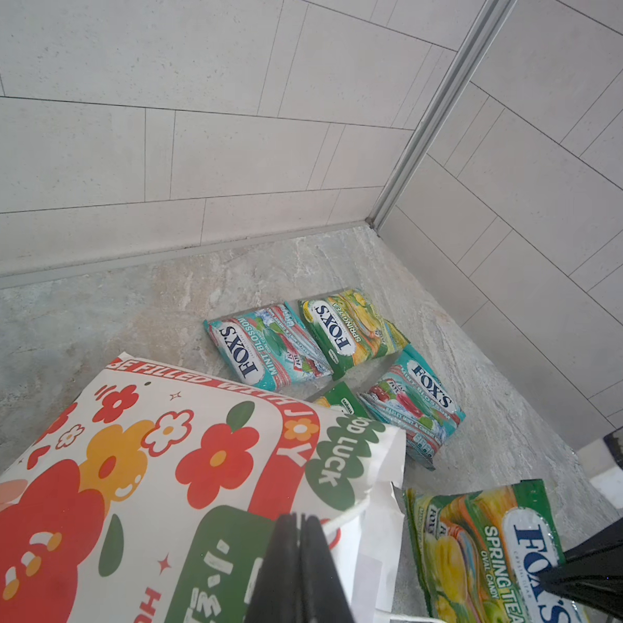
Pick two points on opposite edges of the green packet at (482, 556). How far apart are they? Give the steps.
Actual size ~ 14.7 cm
Opposite edges: (416, 562), (561, 551)
Size in the image = sqrt((561 - 416)**2 + (562 - 551)**2) = 145 px
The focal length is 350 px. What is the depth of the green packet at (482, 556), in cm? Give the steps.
Distance from the camera = focal length * actual size / size in the image = 350 * 14.7 / 145 = 35.5 cm
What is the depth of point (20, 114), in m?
0.36
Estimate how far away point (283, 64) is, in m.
0.47
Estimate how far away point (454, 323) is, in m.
0.71
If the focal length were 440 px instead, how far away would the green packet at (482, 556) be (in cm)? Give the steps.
Distance from the camera = focal length * actual size / size in the image = 440 * 14.7 / 145 = 44.6 cm
